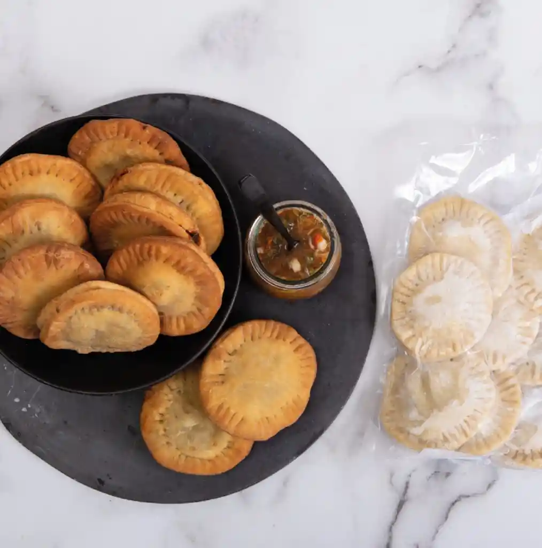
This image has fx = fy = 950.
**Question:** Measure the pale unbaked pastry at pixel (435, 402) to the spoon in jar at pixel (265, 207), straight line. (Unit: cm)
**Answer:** 23.4 cm

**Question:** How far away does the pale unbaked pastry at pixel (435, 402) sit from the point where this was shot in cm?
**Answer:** 82.2 cm

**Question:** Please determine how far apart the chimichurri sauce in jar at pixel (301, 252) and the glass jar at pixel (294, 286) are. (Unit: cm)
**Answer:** 3.1 cm

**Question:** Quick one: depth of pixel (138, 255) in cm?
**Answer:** 70.4 cm

